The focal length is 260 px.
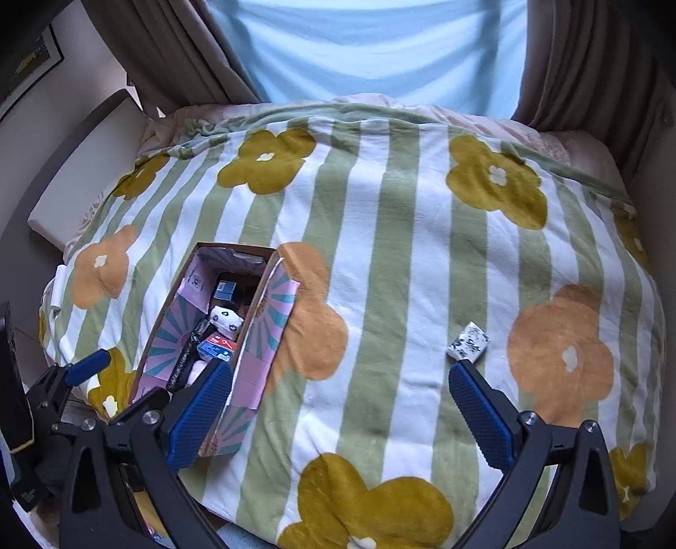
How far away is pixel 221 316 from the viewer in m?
0.41

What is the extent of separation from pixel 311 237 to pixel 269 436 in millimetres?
361

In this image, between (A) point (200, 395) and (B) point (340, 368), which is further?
(B) point (340, 368)

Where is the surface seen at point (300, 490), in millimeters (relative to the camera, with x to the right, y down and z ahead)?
(-57, 304, 296)

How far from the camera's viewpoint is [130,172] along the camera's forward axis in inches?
26.96

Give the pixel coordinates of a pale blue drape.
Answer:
[368,55]

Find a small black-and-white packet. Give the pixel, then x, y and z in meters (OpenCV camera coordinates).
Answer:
(468,342), at (0.202, 0.086, 0.357)

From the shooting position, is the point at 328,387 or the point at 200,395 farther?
the point at 328,387

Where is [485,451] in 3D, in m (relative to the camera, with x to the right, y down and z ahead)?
(0.053, 0.059, 0.067)

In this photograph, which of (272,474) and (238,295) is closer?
(272,474)

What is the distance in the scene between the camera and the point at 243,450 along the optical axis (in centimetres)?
32.8

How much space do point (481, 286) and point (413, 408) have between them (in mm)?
232

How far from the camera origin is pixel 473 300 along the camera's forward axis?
39.5 centimetres

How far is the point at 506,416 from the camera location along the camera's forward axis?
0.07 metres

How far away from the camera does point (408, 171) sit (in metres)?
0.51

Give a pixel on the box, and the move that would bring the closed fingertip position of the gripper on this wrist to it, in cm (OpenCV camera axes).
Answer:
(271, 338), offset (-10.9, 4.6, 27.0)

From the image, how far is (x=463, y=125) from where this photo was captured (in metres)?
0.54

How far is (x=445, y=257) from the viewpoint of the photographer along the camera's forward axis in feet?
1.41

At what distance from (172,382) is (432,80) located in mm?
1167

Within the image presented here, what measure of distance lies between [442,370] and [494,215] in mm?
307
